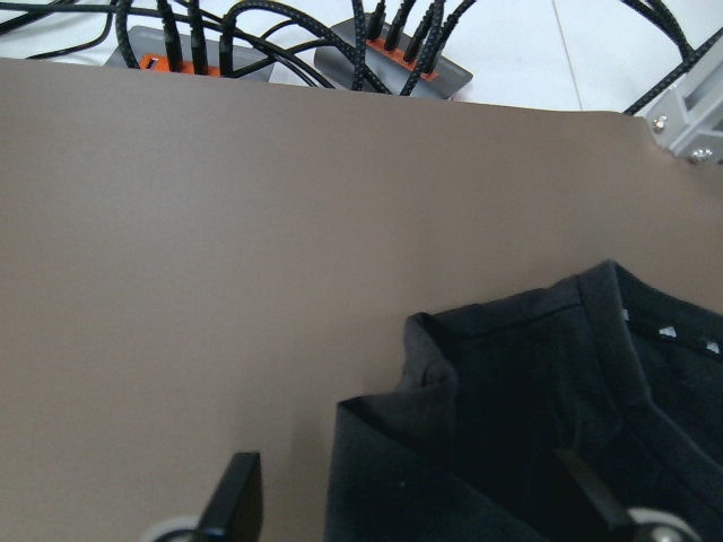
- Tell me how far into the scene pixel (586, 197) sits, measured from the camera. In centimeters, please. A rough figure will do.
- 27 centimeters
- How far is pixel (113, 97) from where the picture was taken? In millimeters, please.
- 253 millimeters
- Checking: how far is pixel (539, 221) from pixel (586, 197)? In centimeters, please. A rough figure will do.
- 4 centimeters
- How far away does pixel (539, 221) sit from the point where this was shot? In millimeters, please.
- 259 millimeters
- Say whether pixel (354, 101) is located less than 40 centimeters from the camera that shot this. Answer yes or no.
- yes
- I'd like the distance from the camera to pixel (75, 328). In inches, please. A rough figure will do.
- 8 inches
